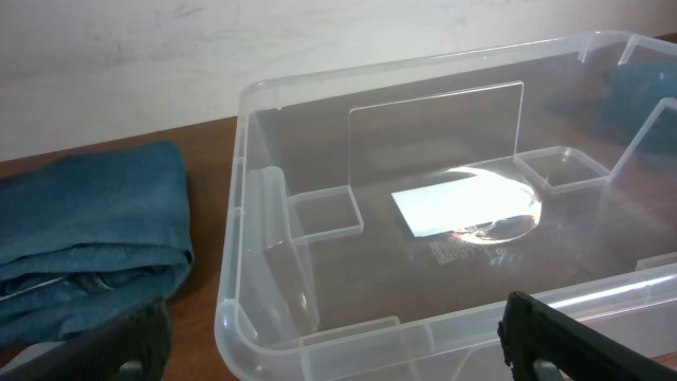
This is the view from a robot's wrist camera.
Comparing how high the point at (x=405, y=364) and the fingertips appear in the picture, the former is lower.
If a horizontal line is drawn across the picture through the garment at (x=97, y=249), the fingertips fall below it.
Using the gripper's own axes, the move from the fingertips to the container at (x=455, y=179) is 5.2 inches right, 3.5 inches down and 11.5 inches forward.
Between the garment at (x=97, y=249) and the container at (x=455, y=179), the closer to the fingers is the garment.
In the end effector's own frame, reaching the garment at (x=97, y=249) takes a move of 7.7 inches left, 3.6 inches down and 6.1 inches forward.
